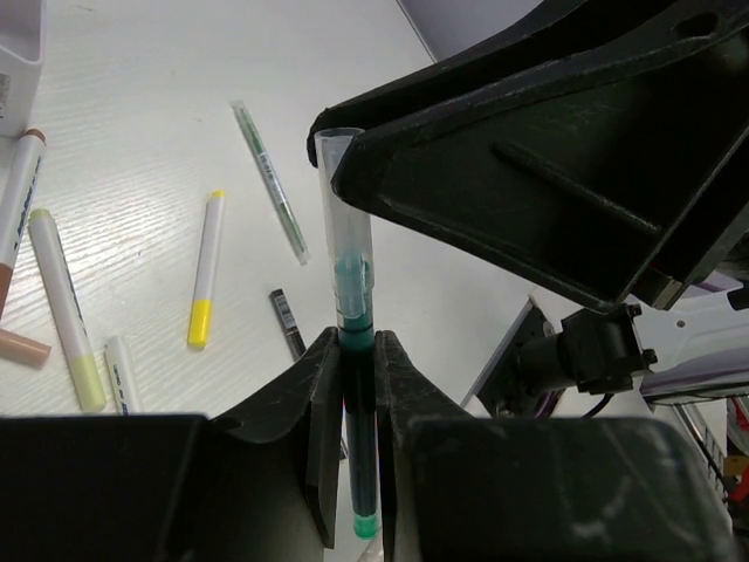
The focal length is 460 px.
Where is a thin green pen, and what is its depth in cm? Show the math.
Location: (248, 128)
Edges: (237, 101), (306, 261)
Span in pixels = sqrt((306 - 237)**2 + (261 - 101)**2) = 174 px
Real span ~ 15.6 cm
Depth = focal length * real span / span in pixels = 460 * 15.6 / 174 = 41.2 cm
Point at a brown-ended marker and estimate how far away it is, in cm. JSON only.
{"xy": [32, 145], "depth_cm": 27.5}
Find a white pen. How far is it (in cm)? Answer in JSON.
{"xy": [42, 228], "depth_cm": 27.1}
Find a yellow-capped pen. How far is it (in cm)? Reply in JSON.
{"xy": [214, 210], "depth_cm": 34.9}
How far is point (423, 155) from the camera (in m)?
0.10
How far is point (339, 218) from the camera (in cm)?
10.8
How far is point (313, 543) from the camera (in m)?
0.08
